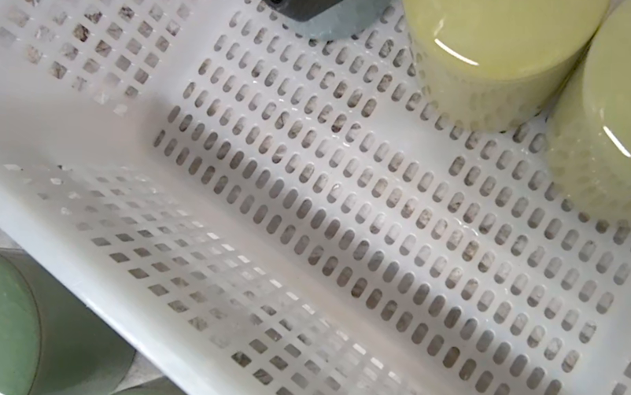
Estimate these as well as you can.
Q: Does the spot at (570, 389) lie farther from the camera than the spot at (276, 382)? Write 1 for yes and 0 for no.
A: 1
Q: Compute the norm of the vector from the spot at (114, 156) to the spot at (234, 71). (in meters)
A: 0.080 metres.
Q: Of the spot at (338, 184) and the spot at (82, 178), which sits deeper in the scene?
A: The spot at (338, 184).
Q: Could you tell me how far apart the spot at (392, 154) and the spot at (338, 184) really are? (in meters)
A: 0.033 metres.
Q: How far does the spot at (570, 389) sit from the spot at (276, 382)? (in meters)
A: 0.150 metres.
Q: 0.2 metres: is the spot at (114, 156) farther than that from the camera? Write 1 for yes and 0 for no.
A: 1
